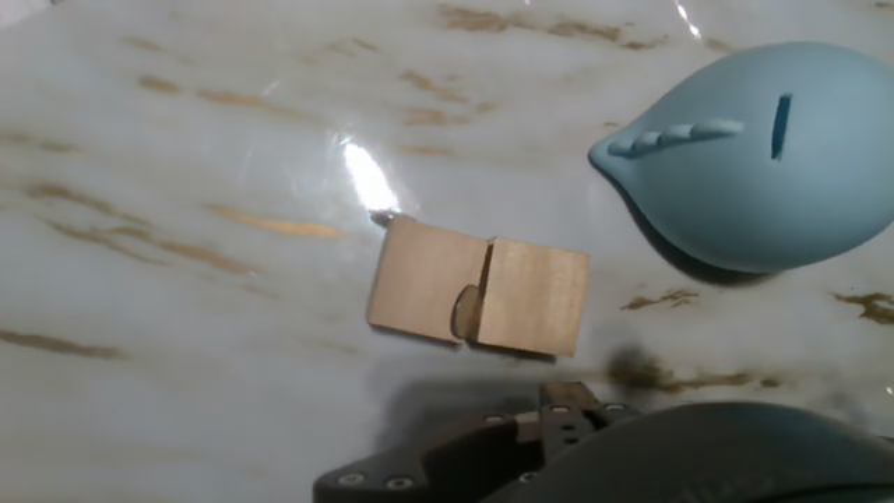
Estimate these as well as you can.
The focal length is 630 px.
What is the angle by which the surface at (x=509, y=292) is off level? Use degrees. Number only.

1

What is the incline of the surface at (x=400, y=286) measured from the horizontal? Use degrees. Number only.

1

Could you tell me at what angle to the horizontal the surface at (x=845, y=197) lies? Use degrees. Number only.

27

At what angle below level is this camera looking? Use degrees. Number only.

83

